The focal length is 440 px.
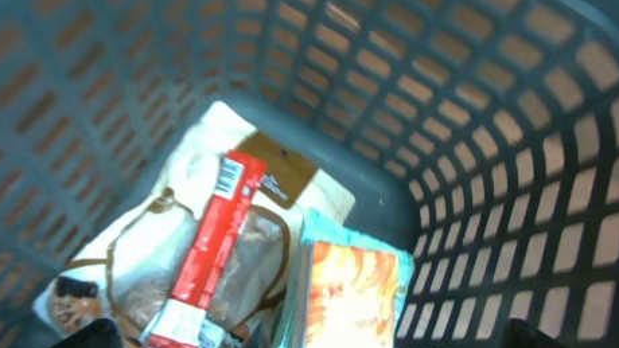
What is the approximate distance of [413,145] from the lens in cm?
36.6

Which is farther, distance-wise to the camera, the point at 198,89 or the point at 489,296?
the point at 198,89

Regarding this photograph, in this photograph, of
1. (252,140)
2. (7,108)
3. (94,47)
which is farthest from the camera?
(252,140)

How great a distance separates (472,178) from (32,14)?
29.2cm

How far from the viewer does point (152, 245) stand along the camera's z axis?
0.33 metres

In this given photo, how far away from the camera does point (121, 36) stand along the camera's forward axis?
233 mm

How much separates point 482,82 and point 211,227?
214mm

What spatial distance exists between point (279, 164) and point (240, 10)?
13.0 centimetres

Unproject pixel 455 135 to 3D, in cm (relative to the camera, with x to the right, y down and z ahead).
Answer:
(11.0, -2.9, 33.3)

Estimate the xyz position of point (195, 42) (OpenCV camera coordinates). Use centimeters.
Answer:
(-8.2, -9.5, 31.5)

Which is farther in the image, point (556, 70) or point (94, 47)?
point (556, 70)

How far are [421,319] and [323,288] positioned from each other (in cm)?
11.5

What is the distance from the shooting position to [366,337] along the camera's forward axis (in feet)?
0.75

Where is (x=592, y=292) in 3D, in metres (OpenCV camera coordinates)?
(0.127, 0.053, 0.194)

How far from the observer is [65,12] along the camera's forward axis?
0.612ft

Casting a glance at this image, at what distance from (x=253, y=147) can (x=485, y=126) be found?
188mm

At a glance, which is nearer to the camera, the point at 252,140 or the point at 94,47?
the point at 94,47

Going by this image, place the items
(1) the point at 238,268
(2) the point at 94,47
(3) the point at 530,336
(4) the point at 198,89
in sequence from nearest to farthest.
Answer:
(3) the point at 530,336
(2) the point at 94,47
(1) the point at 238,268
(4) the point at 198,89

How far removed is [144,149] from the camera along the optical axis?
1.101 ft

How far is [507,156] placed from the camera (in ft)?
0.99

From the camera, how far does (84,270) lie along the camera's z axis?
312 mm

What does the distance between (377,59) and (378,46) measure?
12 millimetres

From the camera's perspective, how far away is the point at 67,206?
0.891 ft
